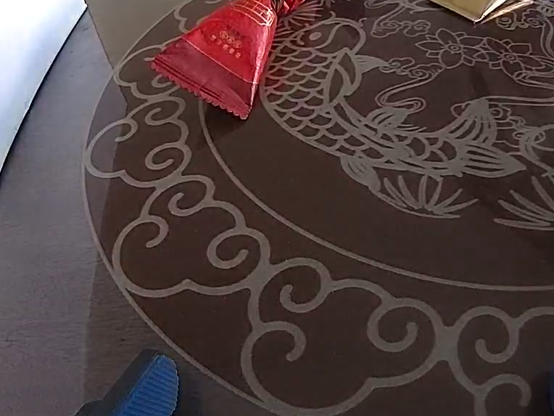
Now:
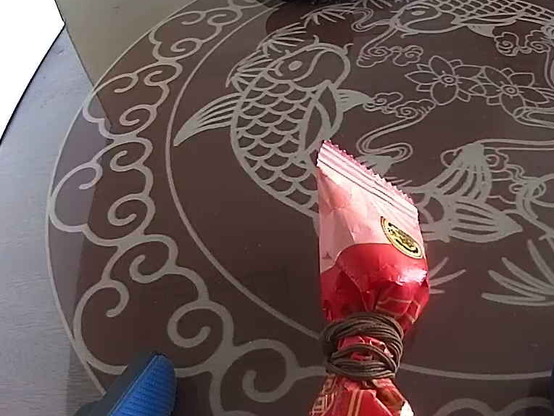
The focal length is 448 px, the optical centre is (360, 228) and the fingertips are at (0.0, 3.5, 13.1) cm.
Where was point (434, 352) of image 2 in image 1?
[454, 266]
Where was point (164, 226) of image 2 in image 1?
[201, 168]
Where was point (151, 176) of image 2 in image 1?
[186, 127]
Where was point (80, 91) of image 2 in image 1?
[107, 63]
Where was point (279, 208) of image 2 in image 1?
[309, 150]
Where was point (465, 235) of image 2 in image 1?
[476, 171]
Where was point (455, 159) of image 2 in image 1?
[463, 111]
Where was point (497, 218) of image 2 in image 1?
[504, 159]
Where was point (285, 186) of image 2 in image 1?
[313, 133]
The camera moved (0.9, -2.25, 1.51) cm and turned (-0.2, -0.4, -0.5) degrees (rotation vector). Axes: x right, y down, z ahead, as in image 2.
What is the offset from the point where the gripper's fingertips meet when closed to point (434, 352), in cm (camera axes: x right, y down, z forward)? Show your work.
Match in image 1: (454, 266)
Lens distortion: small
Without the rotation = (454, 266) rotated by (0.2, 0.4, 0.5) degrees = (457, 265)
Disparity in y = 265 - 352 = -87 px
Pixels from centre = 265 - 228 = 37 px
Depth = (focal length · move down - pixels from centre · move ahead) / disparity = (448 · (-2.25) - 37 · 1.51) / (-87) = (-1008 - 55.87) / (-87) = -1063.87 / (-87) = 12.2 cm
Right of the camera = (x - centre x) · depth / focal length = (434 - 360) · 12.2 / 448 = 2.0 cm
Down from the camera = (y - centre y) · depth / focal length = (352 - 228) · 12.2 / 448 = 3.4 cm
From the fingertips = (right, down, depth) - fingertips = (2.0, 3.4, 12.2) - (0.0, 3.5, 13.1) = (2.0, -0.1, -0.9) cm
Between the fingers? maybe
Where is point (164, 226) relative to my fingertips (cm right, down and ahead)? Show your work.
Match in image 1: (201, 168)
Lens distortion: large, but it has little effect on this depth
Without the rotation = (201, 168) rotated by (0.2, 0.4, 0.5) degrees = (205, 165)
Disparity in y = 165 - 226 = -61 px
Pixels from centre = 165 - 228 = -63 px
Depth = (focal length · move down - pixels from centre · move ahead) / disparity = (448 · (-2.25) - (-63) · 1.51) / (-61) = (-1008 - (-95.13)) / (-61) = -912.87 / (-61) = 15.0 cm
Right of the camera ≈ -7.0 cm
Down from the camera ≈ -0.1 cm
From the fingertips = (right, down, depth) - fingertips = (-7.0, -0.1, 15.0) - (0.0, 3.5, 13.1) = (-7.0, -3.6, 1.9) cm
Between the fingers? no
